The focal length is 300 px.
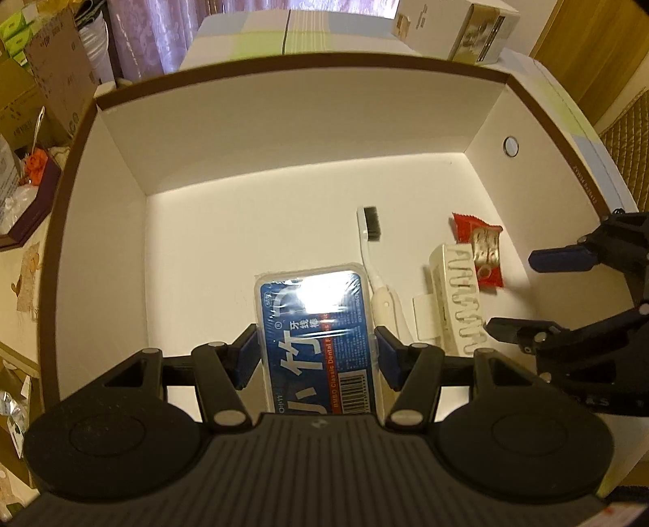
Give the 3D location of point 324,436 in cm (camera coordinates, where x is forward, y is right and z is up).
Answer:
(5.6, 0.1, -3.8)

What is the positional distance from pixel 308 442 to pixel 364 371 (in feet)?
0.265

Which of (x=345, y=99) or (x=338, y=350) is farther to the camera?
(x=345, y=99)

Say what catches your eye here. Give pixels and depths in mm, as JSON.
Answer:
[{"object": "container", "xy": [283, 121], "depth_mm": 214}, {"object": "white toothbrush", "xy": [383, 306], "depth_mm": 214}, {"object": "white slotted holder", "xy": [456, 296], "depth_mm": 187}, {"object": "red candy wrapper", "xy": [482, 251], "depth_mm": 223}, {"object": "dental floss box", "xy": [314, 336], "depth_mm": 135}]

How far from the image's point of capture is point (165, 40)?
3.299ft

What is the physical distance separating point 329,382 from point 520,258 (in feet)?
0.781

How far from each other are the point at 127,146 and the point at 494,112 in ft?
1.078

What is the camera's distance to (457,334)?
6.88 inches

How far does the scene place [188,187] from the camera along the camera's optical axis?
249mm

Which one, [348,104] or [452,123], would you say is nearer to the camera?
[348,104]

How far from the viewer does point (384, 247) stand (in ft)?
0.804

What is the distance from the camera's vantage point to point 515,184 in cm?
24.2

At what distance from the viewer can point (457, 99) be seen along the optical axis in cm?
22.2

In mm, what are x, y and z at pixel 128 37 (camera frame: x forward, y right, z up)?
(927, -908, 1051)

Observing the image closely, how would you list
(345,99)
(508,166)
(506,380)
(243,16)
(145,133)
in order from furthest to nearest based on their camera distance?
(243,16)
(508,166)
(345,99)
(145,133)
(506,380)

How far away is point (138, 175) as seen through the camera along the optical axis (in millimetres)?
214

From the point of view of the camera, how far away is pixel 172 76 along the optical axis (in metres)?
0.151

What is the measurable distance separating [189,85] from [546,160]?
283 mm
